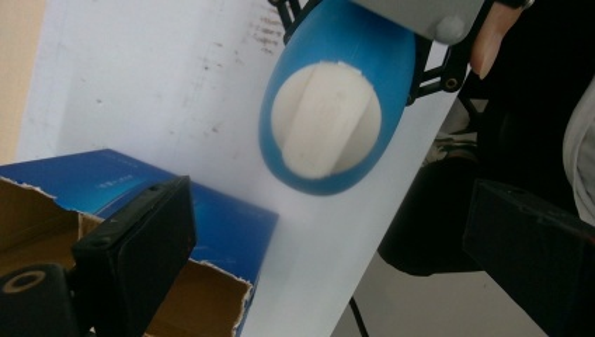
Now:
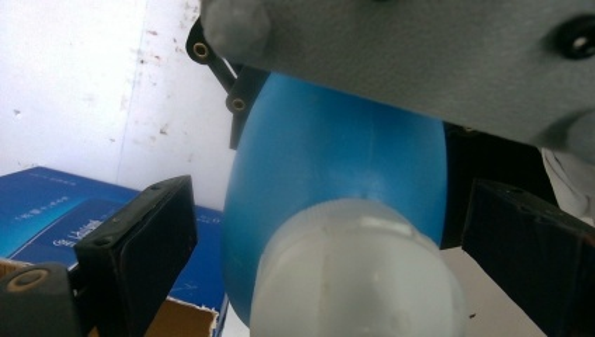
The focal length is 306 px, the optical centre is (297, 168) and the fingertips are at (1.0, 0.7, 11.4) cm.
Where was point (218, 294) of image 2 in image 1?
[252, 270]
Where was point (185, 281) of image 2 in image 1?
[225, 256]
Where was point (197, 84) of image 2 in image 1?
[249, 91]
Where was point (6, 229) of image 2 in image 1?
[89, 193]
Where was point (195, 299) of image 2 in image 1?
[234, 271]
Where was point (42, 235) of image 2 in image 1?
[115, 202]
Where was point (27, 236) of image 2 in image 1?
[105, 201]
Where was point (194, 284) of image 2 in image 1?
[232, 259]
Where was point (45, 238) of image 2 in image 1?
[118, 204]
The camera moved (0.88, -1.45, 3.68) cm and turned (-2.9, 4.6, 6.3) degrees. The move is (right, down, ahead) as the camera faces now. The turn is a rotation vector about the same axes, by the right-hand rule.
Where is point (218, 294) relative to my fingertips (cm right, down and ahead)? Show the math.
Match in image 1: (252, 270)
Lens distortion: small
Without the rotation = (252, 270) rotated by (2.9, -4.6, -6.3) degrees = (238, 260)
Disparity in y = 260 − 294 = -34 px
Pixels from centre = 260 − 168 = 92 px
Depth = (focal length × move down − pixels from centre × move ahead) / disparity = (306 × (-1.45) − 92 × 3.68) / (-34) = (-443.7 − 338.56) / (-34) = -782.26 / (-34) = 23.0 cm
Right of the camera = (x − centre x) × depth / focal length = (218 − 297) × 23.0 / 306 = -5.9 cm
Down from the camera = (y − centre y) × depth / focal length = (294 − 168) × 23.0 / 306 = 9.5 cm
From the fingertips = (right, down, depth) − fingertips = (-5.9, 9.5, 23.0) − (1.0, 0.7, 11.4) = (-6.9, 8.8, 11.6) cm
Between the fingers? no
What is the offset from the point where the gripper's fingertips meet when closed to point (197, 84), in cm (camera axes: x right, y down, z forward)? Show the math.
Match in image 1: (249, 91)
Lens distortion: small, but there's too little parallax to triangulate reliably
Estimated depth ≈ 33.2 cm
Right of the camera ≈ -11.0 cm
Down from the camera ≈ -9.2 cm
From the fingertips = (right, down, depth) − fingertips = (-11.0, -9.2, 33.2) − (1.0, 0.7, 11.4) = (-12.0, -9.9, 21.8) cm
Between the fingers? no
